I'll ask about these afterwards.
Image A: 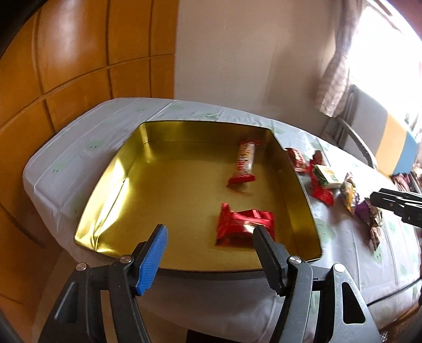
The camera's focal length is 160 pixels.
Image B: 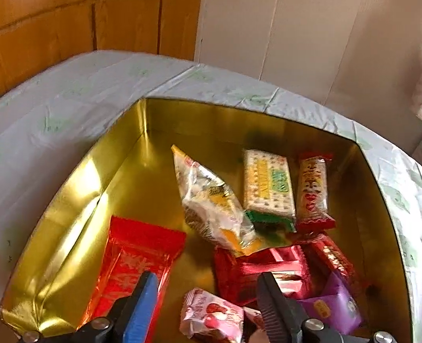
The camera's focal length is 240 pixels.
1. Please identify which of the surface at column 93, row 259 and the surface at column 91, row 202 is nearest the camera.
the surface at column 93, row 259
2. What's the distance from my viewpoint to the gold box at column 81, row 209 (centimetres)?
about 19.6 centimeters
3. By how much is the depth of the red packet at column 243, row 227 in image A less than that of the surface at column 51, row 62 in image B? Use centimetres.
37.9 centimeters
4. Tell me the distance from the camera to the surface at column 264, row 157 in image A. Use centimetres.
about 31.9 centimeters
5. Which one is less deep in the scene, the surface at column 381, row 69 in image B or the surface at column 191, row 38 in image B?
the surface at column 381, row 69 in image B
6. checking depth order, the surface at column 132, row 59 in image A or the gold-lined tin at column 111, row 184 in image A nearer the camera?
the gold-lined tin at column 111, row 184 in image A
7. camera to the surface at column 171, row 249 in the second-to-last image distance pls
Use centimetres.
about 18.4 centimeters
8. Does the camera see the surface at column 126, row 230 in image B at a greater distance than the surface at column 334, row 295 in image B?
yes
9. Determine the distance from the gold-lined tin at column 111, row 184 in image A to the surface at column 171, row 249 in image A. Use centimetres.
about 13.4 centimeters
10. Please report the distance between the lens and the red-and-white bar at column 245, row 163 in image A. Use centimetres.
about 26.1 centimeters
